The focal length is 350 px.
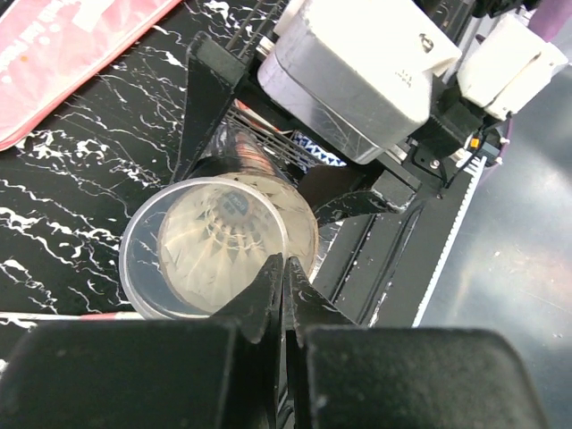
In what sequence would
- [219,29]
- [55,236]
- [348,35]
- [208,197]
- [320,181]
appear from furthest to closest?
[219,29]
[55,236]
[320,181]
[208,197]
[348,35]

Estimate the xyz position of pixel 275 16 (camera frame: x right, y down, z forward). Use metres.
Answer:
(-0.020, -0.340, 0.585)

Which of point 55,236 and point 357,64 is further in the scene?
point 55,236

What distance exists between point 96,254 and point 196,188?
410 millimetres

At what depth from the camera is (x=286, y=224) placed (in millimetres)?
150

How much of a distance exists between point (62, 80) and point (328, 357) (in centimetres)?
60.2

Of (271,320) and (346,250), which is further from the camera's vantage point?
(346,250)

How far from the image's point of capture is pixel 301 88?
93 millimetres

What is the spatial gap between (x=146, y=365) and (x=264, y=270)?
9.1 centimetres

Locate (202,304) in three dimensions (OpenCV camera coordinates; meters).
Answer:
(-0.038, 0.039, 0.155)

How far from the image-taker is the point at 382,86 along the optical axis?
0.083m

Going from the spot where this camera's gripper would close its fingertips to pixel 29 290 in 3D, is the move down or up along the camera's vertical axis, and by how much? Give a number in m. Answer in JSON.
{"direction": "down", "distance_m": 0.076}

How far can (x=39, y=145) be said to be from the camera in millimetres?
489

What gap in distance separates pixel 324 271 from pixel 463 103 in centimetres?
43.8

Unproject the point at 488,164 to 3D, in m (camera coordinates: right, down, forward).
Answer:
(0.345, -0.092, 0.593)

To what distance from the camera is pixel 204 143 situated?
180 mm

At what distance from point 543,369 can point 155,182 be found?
658 mm

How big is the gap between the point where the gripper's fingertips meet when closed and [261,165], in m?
0.050

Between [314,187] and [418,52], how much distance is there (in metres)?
0.128

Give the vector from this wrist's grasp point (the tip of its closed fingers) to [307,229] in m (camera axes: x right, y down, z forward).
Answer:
(0.011, -0.014, 0.002)

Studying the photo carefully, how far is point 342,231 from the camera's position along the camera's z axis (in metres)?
0.533

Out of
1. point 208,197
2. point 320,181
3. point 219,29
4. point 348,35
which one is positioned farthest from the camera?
point 219,29

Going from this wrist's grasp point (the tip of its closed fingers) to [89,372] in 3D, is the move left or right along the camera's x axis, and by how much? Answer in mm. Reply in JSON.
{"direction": "left", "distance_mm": 16}

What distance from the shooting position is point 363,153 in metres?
0.103

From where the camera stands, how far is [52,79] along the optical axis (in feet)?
1.605

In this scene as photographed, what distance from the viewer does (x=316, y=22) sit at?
7.7 centimetres

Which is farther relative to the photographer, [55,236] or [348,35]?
[55,236]
